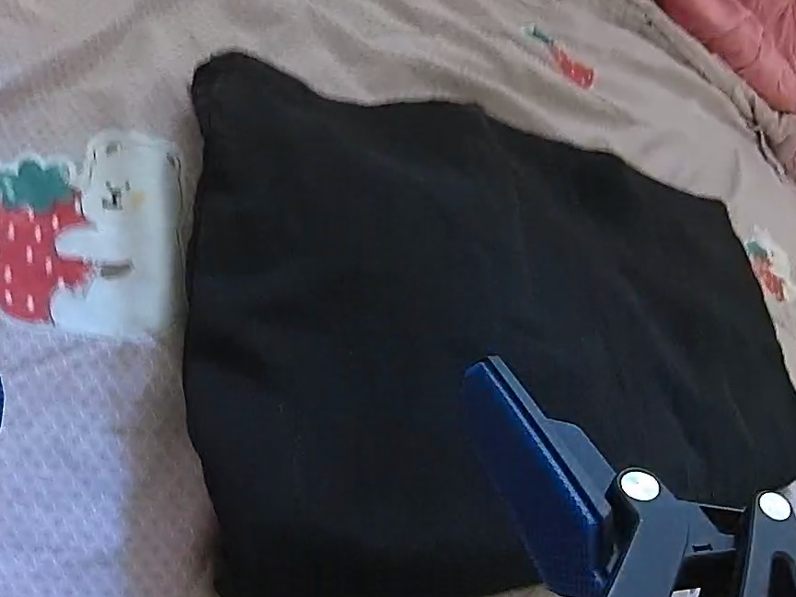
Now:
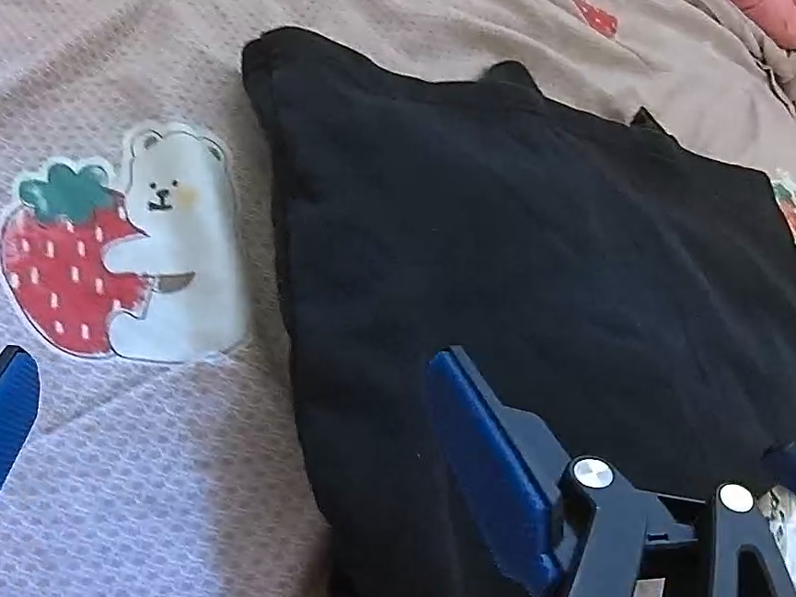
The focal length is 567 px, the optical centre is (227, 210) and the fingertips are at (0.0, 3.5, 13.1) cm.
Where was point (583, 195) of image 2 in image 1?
[513, 212]
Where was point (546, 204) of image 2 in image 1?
[469, 217]
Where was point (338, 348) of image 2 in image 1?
[247, 337]
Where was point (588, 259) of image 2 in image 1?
[507, 269]
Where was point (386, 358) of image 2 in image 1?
[291, 350]
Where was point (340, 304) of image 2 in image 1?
[245, 296]
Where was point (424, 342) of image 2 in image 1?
[326, 336]
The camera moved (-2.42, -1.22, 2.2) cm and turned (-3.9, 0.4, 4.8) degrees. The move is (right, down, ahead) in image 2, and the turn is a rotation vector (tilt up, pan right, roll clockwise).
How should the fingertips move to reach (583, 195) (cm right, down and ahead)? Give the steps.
In image 1: (513, 212)
Lens distortion: too large to triangulate
Depth by eye ≈ 21.1 cm
Right of the camera ≈ 15.5 cm
Down from the camera ≈ -0.7 cm
Offset = (right, down, depth) - fingertips = (15.5, -0.7, 21.1) - (0.0, 3.5, 13.1) = (15.5, -4.2, 8.0) cm
Is that point where the fingertips would close? no
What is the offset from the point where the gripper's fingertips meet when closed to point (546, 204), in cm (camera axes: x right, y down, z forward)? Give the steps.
In image 1: (469, 217)
Lens distortion: too large to triangulate
Depth by eye ≈ 20.0 cm
Right of the camera ≈ 12.7 cm
Down from the camera ≈ -0.2 cm
Offset = (right, down, depth) - fingertips = (12.7, -0.2, 20.0) - (0.0, 3.5, 13.1) = (12.7, -3.7, 6.9) cm
Is that point where the fingertips would close? no
